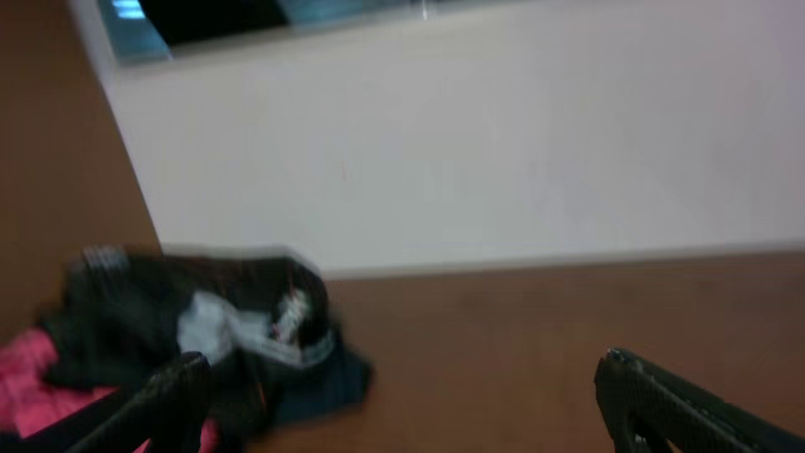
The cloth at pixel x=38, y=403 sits 34.6 centimetres from the gripper's fingertips.
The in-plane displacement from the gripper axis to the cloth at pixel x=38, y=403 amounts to 26.7 centimetres to the left and 17.3 centimetres down.
